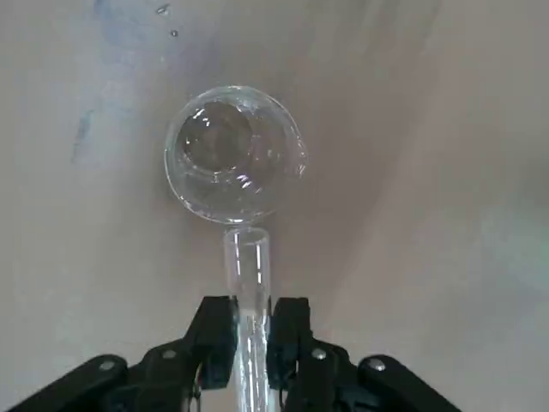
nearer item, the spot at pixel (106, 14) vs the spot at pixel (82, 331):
The spot at pixel (106, 14).
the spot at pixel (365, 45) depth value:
27.5 cm.
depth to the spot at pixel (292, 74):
26.8 cm.
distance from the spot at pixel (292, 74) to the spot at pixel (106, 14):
13.8 cm.
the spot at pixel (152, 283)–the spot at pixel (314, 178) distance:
17.6 cm.
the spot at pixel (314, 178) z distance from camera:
30.5 cm.
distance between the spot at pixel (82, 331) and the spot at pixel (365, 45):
35.4 cm.
